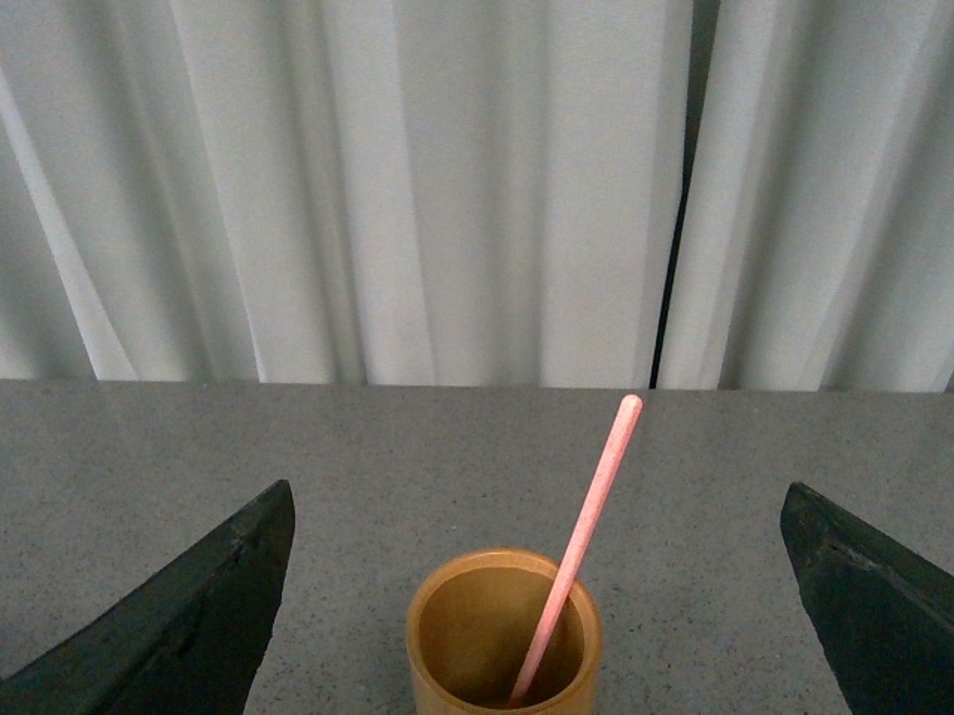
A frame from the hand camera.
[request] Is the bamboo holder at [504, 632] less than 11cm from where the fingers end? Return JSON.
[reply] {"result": false}
